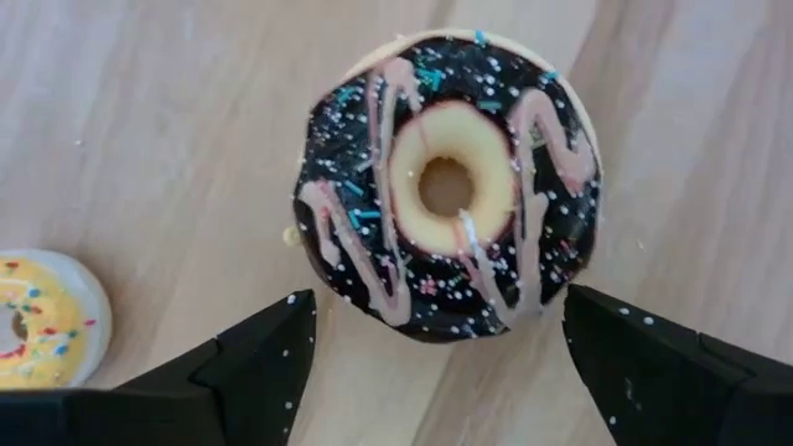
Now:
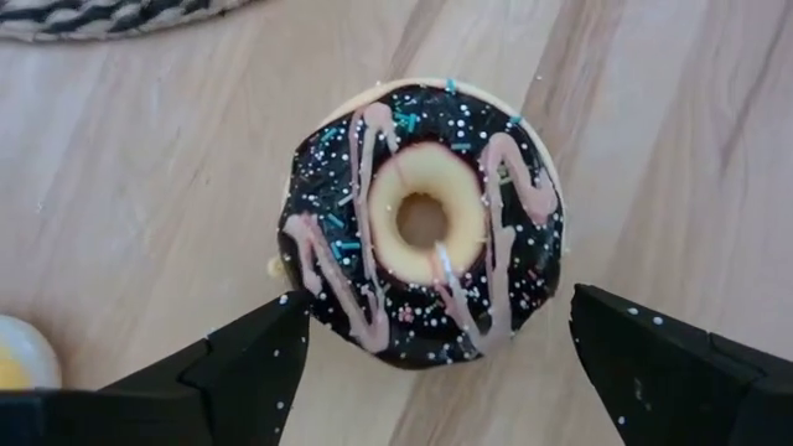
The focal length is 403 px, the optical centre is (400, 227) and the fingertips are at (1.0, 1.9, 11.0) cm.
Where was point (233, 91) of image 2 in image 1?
[271, 19]
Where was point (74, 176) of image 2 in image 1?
[112, 110]
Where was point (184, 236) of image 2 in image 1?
[224, 175]
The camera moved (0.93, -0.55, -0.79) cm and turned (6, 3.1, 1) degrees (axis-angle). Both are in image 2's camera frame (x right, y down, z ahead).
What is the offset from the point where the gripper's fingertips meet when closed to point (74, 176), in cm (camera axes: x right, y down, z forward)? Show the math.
In image 1: (112, 110)
Lens distortion: small
With the camera's turn undone = (112, 110) rotated by (-6, -3.1, -1) degrees = (84, 156)
Parallax in y = 156 - 176 = -20 px
Pixels from centre = 156 - 227 = -71 px
Depth = (focal length * move down - pixels from centre * move ahead) / parallax = (403 * (-0.55) - (-71) * (-0.79)) / (-20) = (-221.65 - 56.09) / (-20) = -277.74 / (-20) = 13.9 cm
Right of the camera ~ -11.4 cm
Down from the camera ~ -1.8 cm
Offset = (right, down, depth) - fingertips = (-11.4, -1.8, 13.9) - (1.0, 1.9, 11.0) = (-12.4, -3.7, 2.9) cm
Between the fingers? no
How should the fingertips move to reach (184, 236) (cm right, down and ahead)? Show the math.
In image 1: (224, 175)
Lens distortion: small
With the camera's turn undone = (224, 175) rotated by (-6, -3.1, -1) degrees = (198, 220)
Parallax in y = 220 - 236 = -16 px
Pixels from centre = 220 - 227 = -7 px
Depth = (focal length * move down - pixels from centre * move ahead) / parallax = (403 * (-0.55) - (-7) * (-0.79)) / (-16) = (-221.65 - 5.53) / (-16) = -227.18 / (-16) = 14.2 cm
Right of the camera = (x - centre x) * depth / focal length = (184 - 400) * 14.2 / 403 = -7.6 cm
Down from the camera = (y - centre y) * depth / focal length = (236 - 227) * 14.2 / 403 = 0.3 cm
Offset = (right, down, depth) - fingertips = (-7.6, 0.3, 14.2) - (1.0, 1.9, 11.0) = (-8.6, -1.6, 3.2) cm
Between the fingers? no
